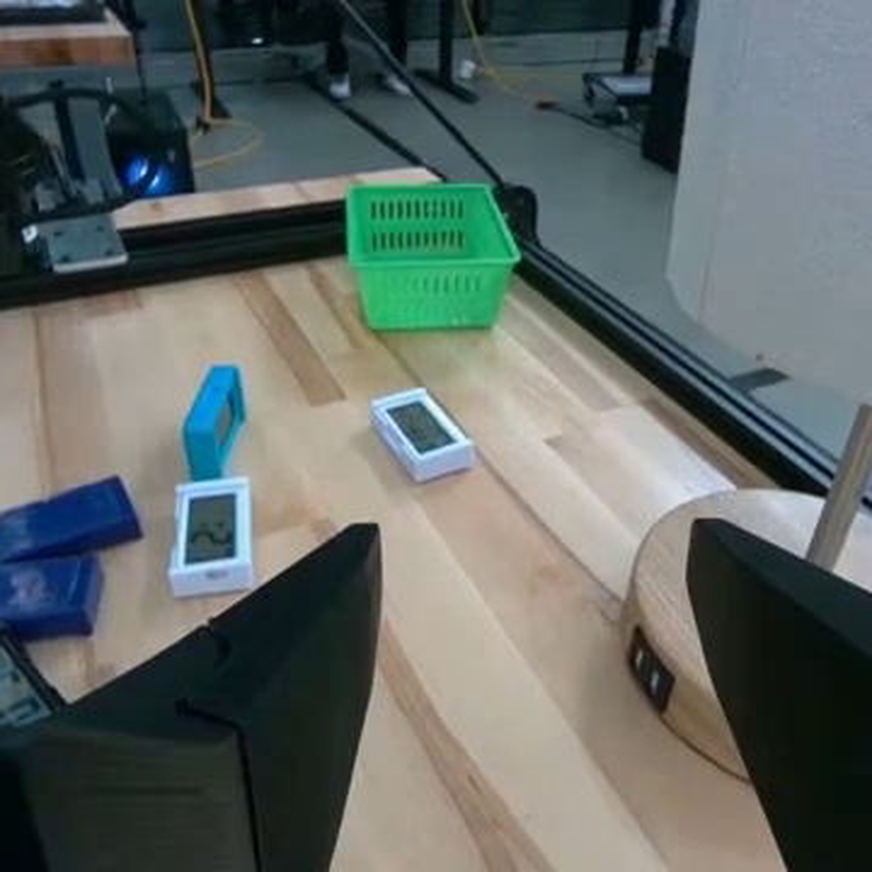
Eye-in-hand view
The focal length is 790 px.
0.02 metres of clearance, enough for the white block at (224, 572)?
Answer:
no
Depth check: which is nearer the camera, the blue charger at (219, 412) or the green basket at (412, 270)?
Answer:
It looks like the blue charger is nearer.
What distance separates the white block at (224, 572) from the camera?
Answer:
0.346 metres.
